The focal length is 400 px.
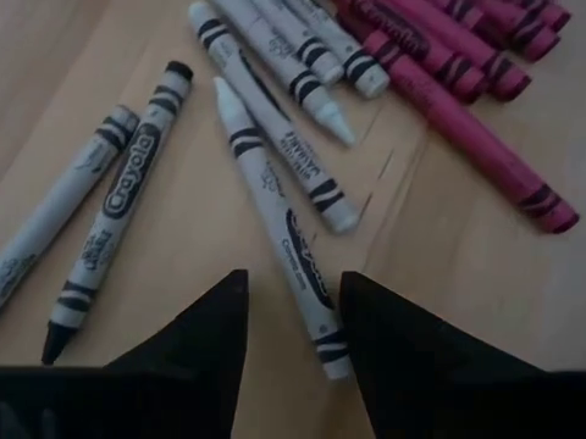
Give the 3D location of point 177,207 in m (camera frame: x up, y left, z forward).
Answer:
(0.003, 0.033, 0.112)

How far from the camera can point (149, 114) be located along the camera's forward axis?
110mm

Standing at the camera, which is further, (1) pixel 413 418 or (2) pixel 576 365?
(2) pixel 576 365

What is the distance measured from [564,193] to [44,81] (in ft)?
0.53

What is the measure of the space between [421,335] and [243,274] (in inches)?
1.83

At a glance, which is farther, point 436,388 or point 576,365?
point 576,365

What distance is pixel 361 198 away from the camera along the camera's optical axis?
0.12 meters

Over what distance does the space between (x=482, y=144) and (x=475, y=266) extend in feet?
0.11

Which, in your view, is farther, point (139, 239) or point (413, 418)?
point (139, 239)

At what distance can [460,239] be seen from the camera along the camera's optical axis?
0.12 metres

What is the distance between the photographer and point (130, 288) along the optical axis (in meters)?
0.11

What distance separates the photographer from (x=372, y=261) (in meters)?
0.11

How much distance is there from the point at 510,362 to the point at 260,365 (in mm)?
62

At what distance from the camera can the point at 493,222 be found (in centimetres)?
11.9

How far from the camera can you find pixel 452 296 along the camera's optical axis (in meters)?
0.11

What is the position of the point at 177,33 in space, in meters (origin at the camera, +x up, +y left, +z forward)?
(0.059, 0.037, 0.123)

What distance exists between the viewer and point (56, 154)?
0.368 ft

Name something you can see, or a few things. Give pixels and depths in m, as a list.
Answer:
- maroon-magenta crayons [468, 90]: 0.121 m
- silvery-grey crayon [277, 226]: 0.107 m
